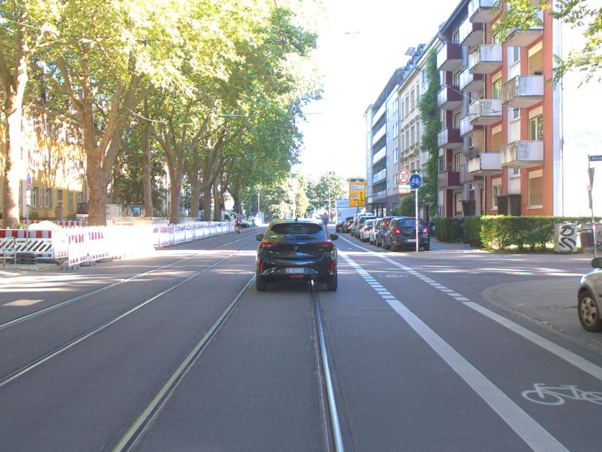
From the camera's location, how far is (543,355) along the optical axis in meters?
8.19

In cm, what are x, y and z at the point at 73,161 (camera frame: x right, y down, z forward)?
(-2175, -588, 6982)

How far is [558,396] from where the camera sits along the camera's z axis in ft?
20.9

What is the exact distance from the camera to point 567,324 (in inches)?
420

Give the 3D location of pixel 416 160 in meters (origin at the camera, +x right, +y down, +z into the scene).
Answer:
(10.89, -5.89, 68.00)

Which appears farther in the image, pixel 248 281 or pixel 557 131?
pixel 557 131

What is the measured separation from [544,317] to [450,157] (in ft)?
143

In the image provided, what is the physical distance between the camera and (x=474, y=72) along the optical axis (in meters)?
40.6

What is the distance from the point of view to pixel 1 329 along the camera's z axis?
10237 millimetres

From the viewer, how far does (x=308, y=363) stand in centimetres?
764

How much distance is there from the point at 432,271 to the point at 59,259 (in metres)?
13.1

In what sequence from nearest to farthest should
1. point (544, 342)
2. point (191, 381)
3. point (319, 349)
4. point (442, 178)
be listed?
point (191, 381)
point (319, 349)
point (544, 342)
point (442, 178)

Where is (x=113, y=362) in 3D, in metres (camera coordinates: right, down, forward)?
(-1.99, 1.38, 7.75)

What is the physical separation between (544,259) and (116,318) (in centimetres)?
1712

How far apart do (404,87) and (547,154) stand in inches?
1758

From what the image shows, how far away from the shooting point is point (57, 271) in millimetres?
22000

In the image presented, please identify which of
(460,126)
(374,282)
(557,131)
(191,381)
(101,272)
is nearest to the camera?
(191,381)

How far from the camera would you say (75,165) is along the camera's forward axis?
70082 mm

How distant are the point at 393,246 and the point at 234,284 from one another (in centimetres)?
1693

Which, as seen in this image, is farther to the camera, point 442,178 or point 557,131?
point 442,178

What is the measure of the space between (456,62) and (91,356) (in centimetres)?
4617

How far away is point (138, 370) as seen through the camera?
24.1 ft

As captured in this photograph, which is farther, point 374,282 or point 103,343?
point 374,282
